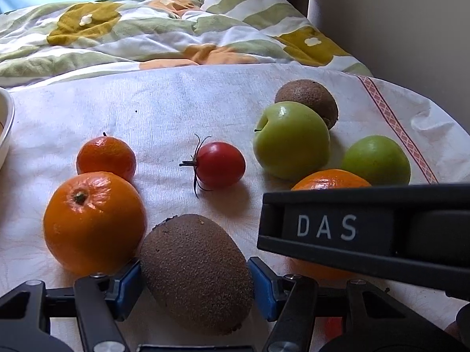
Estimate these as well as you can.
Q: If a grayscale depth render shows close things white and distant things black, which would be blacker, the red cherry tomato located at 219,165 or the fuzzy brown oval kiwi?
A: the red cherry tomato
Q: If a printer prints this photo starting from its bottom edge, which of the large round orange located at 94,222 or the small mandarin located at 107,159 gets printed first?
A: the large round orange
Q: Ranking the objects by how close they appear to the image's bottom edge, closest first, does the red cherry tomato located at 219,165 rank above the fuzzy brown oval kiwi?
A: no
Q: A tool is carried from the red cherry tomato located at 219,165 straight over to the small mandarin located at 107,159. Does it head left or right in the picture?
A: left
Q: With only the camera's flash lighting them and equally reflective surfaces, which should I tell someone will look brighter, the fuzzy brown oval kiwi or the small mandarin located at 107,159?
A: the fuzzy brown oval kiwi
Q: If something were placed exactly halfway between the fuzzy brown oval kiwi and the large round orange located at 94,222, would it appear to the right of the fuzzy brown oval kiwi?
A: no
